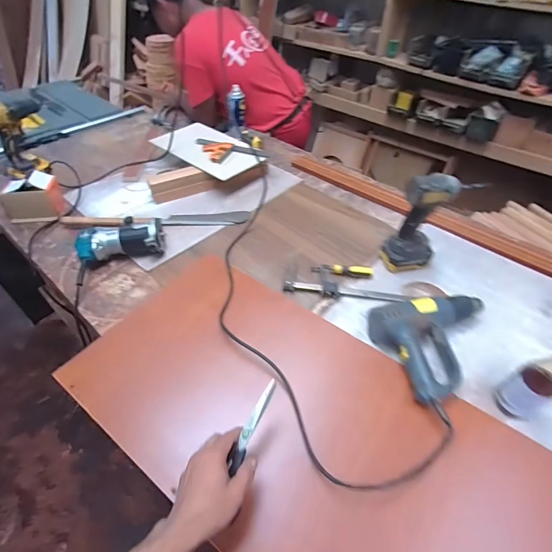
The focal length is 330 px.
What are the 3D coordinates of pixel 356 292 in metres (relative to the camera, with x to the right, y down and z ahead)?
(0.189, 0.038, 0.785)

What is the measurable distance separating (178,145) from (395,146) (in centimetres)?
147.7

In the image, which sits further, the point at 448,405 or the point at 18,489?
the point at 18,489

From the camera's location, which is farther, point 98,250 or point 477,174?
point 477,174

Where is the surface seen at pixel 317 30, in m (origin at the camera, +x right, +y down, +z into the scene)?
(0.245, -1.467, 1.998)

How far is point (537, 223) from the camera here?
59.82 inches

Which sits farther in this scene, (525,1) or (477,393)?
(525,1)

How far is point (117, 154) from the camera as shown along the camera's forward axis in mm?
1242

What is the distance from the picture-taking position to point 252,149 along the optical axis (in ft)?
3.71

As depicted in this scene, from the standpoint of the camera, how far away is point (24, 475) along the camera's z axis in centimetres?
118.5

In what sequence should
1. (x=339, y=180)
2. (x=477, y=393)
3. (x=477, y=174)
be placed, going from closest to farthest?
(x=477, y=393)
(x=339, y=180)
(x=477, y=174)

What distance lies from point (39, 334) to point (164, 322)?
1304mm

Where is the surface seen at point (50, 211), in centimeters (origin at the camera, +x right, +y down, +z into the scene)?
(-65.0, -18.6, 94.3)

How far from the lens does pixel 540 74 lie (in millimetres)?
1501

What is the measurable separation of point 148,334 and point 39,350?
4.307 feet

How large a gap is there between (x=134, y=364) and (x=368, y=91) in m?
2.01

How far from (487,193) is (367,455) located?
1.81 meters

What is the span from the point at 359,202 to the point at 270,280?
1.582ft

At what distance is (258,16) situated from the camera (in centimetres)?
210.2

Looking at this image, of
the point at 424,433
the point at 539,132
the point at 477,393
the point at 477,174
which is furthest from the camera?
the point at 477,174

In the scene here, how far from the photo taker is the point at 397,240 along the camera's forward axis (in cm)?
81.7

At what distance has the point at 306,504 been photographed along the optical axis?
0.50 meters

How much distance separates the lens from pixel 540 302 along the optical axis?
0.80m
